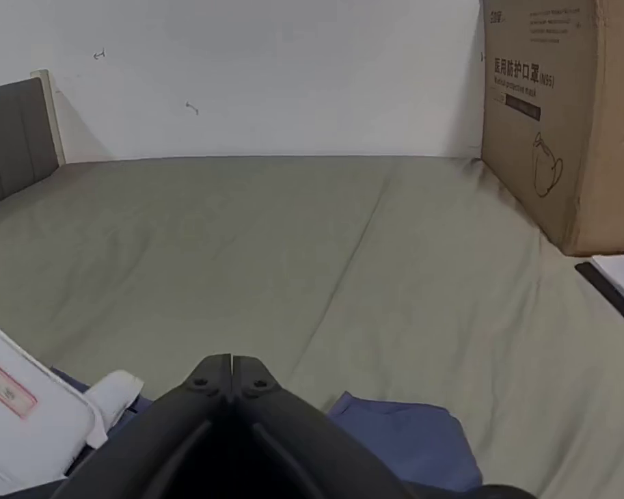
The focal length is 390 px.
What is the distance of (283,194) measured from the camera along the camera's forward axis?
906 mm

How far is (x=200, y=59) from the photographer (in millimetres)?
1087

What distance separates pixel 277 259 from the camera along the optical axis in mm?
644

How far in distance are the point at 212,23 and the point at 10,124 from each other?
767 mm

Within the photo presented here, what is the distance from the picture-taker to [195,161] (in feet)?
3.905

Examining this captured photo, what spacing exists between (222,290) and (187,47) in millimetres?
898

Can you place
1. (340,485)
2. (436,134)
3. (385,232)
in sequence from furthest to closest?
(436,134) → (385,232) → (340,485)

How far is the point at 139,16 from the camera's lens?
1017mm

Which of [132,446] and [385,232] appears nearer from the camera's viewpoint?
[132,446]

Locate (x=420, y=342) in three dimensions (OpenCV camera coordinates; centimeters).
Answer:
(13.6, 11.5, 46.8)

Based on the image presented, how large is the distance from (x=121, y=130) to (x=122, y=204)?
0.516 meters

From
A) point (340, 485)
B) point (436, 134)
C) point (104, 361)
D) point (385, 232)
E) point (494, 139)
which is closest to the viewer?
point (340, 485)

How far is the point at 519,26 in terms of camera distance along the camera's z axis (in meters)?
0.739

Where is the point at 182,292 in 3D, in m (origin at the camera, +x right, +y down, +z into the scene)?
(-0.190, 0.068, 0.556)

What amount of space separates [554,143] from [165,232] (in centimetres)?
79.8

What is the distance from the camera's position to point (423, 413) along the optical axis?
365mm

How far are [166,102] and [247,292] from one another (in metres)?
0.901

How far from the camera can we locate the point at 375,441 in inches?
13.50

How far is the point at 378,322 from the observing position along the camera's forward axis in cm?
50.4

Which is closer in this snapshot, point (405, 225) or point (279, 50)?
point (405, 225)

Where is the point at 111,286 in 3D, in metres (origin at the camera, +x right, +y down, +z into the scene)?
(-0.315, 0.067, 0.562)
